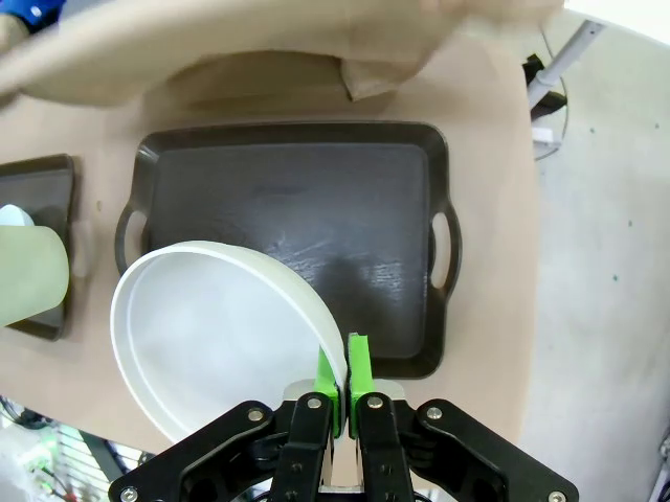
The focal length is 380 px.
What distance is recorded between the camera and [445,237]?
1.366 feet

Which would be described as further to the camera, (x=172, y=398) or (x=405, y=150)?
(x=405, y=150)

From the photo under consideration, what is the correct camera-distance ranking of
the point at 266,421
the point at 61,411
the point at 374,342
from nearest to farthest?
the point at 266,421
the point at 374,342
the point at 61,411

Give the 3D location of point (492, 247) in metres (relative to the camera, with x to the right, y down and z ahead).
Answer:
(0.178, -0.013, 0.421)

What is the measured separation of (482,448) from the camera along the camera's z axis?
0.285 feet

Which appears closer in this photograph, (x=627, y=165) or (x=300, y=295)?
(x=300, y=295)

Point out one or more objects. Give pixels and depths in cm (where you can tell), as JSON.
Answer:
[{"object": "bowl", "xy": [221, 335], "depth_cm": 17.9}, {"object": "mat", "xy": [262, 26]}]

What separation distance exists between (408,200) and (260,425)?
36.4 centimetres

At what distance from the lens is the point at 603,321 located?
119.9cm

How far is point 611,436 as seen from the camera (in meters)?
1.18

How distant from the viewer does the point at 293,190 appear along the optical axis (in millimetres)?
441

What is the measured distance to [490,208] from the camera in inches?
16.63

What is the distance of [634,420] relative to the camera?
117.2 cm

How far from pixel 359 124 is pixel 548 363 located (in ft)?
4.00

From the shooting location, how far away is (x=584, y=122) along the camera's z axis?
47.66 inches

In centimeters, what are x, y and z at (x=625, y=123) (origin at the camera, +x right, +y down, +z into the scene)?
(117.9, -55.8, 118.9)

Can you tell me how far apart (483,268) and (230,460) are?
38.6cm

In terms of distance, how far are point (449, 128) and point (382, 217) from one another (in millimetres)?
138
